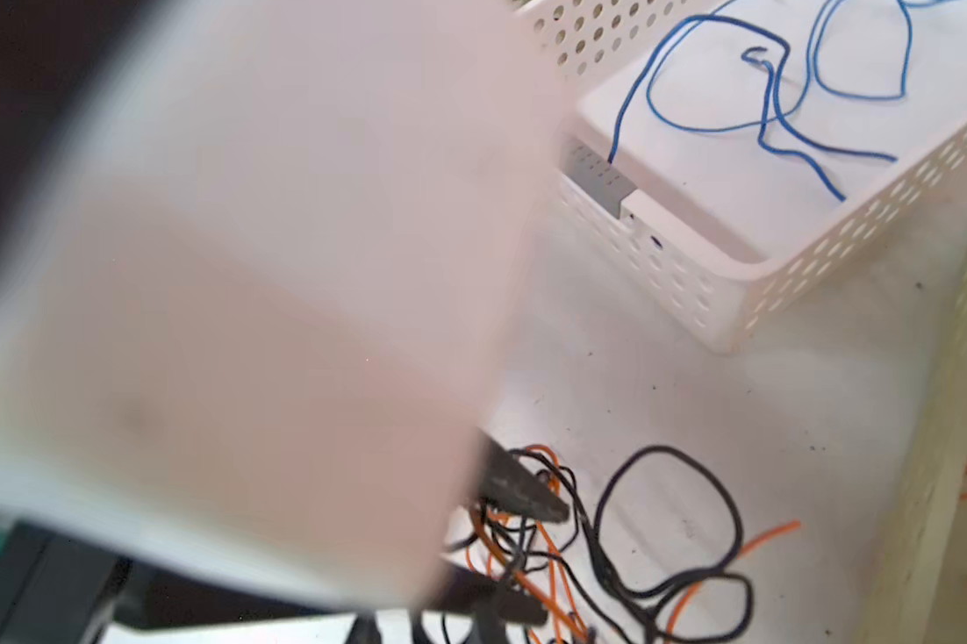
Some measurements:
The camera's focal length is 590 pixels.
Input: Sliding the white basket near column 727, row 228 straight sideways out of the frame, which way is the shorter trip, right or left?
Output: Right.
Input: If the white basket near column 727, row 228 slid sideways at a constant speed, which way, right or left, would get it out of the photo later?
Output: Left.
